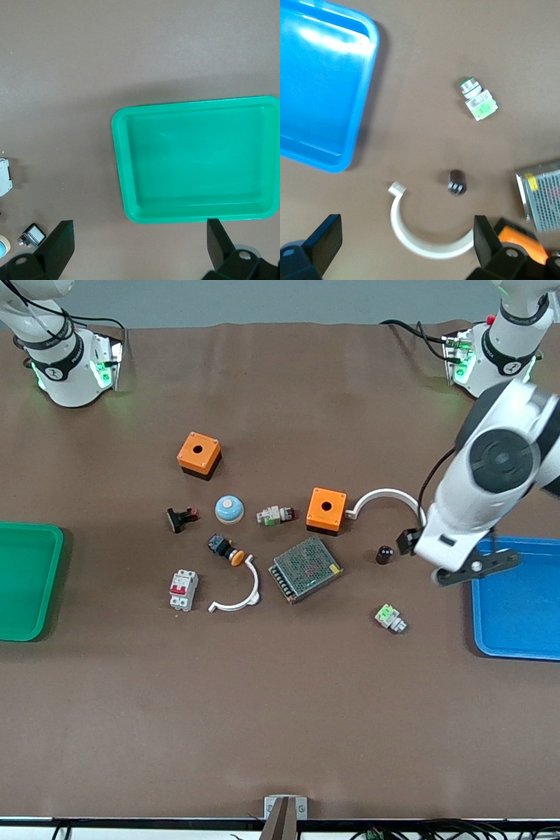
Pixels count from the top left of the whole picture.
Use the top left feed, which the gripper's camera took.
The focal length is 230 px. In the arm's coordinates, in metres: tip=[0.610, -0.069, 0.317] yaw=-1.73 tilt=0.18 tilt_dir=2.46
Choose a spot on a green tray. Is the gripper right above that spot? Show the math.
Green tray: pixel (201, 157)
Where the gripper would land: (162, 128)
Offset right in the image ≈ 0.082 m
Offset up in the image ≈ -0.064 m
Image right, in the arm's axes = (cos(yaw), sin(yaw)) = (cos(-1.73), sin(-1.73)) = (-0.159, -0.987)
Image up, in the arm's axes = (-sin(yaw), cos(yaw)) = (0.987, -0.159)
Move = offset right × image right + offset up × image up = 0.082 × (-0.159, -0.987) + (-0.064) × (0.987, -0.159) = (-0.076, -0.071) m
New position = tip + move = (0.610, -0.069) + (-0.076, -0.071) = (0.534, -0.140) m
Distance to move = √((-0.076)² + (-0.071)²) = 0.104 m
Lined up (within 0.02 m)? 0.104 ≥ 0.02, so no
